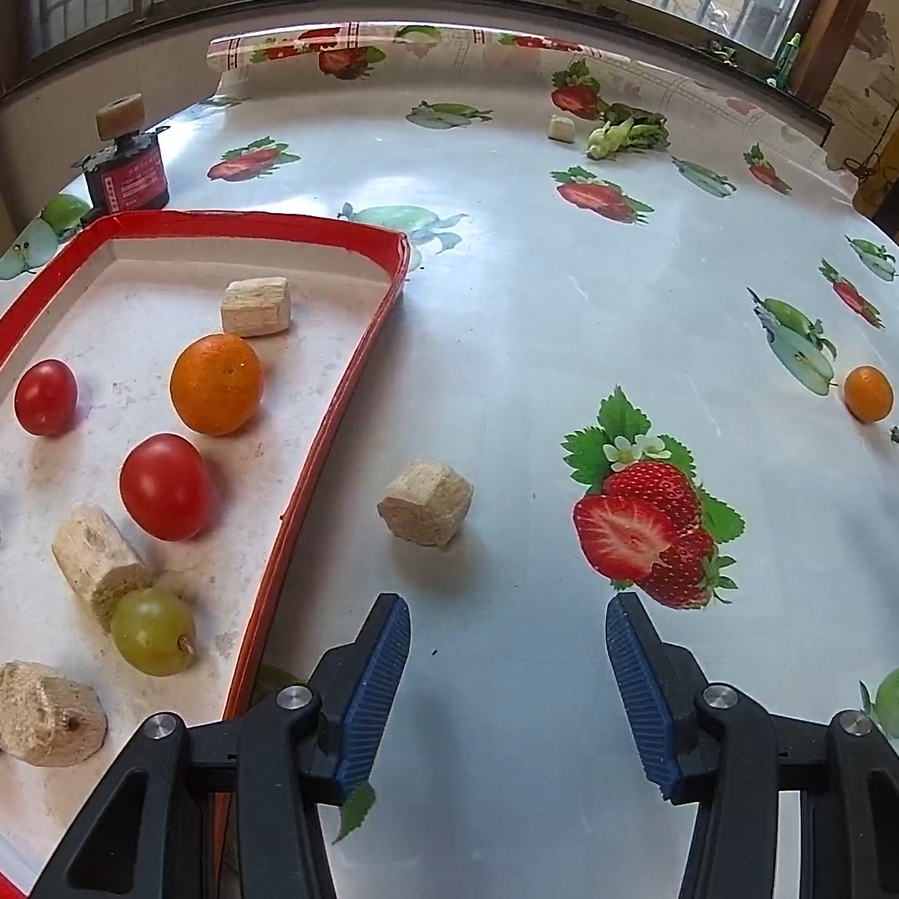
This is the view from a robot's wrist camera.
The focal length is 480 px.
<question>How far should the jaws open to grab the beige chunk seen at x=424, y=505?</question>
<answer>2.4 centimetres</answer>
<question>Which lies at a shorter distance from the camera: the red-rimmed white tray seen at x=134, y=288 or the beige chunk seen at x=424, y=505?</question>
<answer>The beige chunk</answer>
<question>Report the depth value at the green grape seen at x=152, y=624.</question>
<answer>10.0 centimetres</answer>
